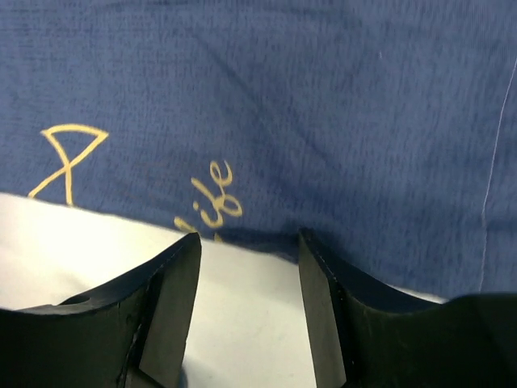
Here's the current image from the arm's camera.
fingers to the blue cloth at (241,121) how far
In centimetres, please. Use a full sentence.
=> The straight-line distance between the gripper tips and the blue cloth is 6.0 centimeters.
